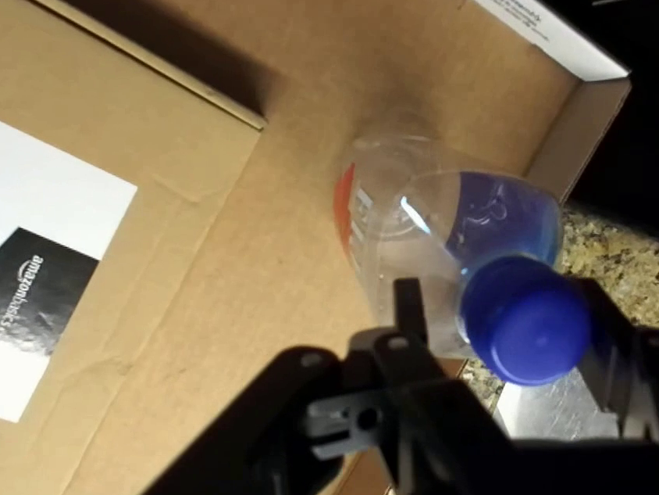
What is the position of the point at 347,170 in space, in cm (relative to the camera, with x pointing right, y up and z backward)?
(0.9, 3.8, -28.1)

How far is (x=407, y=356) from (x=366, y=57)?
20.2 centimetres

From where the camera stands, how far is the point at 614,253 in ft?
1.132

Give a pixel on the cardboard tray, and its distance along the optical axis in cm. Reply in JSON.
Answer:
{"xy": [361, 49], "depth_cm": 28.4}

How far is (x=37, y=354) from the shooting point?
0.913 ft

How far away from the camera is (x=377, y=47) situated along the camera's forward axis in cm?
28.4

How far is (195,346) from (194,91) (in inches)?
5.27

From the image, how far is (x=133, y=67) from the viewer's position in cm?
24.9

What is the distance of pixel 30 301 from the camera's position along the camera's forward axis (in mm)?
270

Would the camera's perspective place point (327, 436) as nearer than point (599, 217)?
Yes

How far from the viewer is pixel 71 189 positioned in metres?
0.259

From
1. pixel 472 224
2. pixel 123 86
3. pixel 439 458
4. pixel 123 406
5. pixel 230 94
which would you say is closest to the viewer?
pixel 439 458

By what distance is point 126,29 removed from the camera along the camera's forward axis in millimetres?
267

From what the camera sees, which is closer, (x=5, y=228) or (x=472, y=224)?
(x=472, y=224)

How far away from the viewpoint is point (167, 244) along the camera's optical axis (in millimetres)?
273

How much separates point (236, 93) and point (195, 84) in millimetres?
31

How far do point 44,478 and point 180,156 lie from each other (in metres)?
0.174

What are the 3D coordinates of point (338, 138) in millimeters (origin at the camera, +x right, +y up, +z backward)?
(5, 56, -294)
